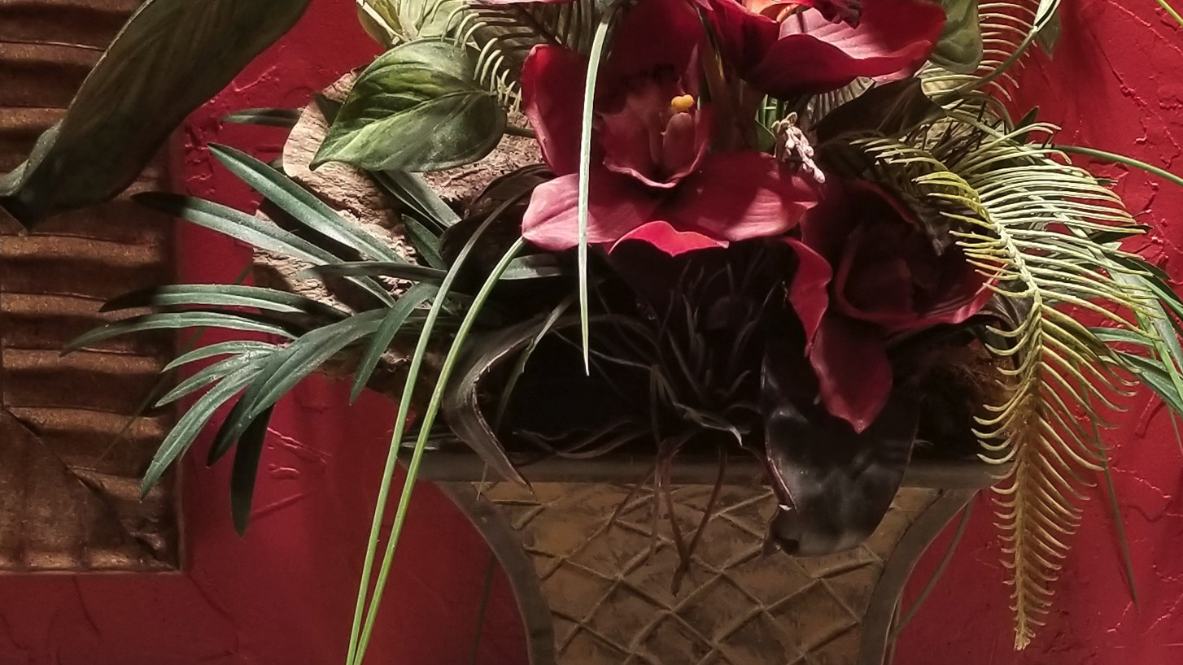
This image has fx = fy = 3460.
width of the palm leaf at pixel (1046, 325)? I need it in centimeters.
6.9 centimeters
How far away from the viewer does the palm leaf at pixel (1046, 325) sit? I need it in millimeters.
1255 millimeters
